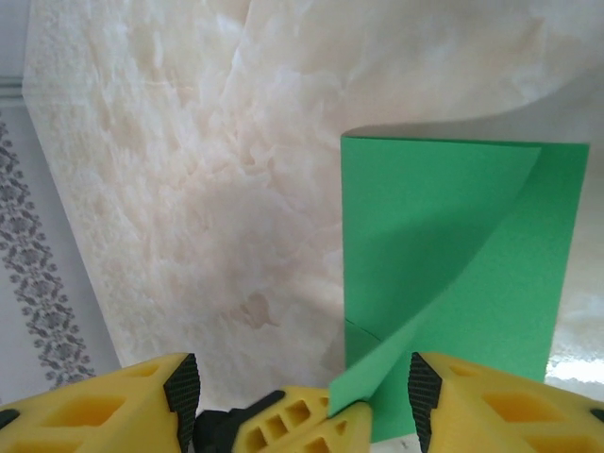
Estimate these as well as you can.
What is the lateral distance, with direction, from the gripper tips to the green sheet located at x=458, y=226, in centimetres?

6 centimetres right.

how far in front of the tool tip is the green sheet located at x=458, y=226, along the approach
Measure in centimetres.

6 centimetres.

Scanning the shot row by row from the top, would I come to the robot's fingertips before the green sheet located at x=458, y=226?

No.

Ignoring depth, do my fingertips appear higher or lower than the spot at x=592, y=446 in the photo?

Higher.

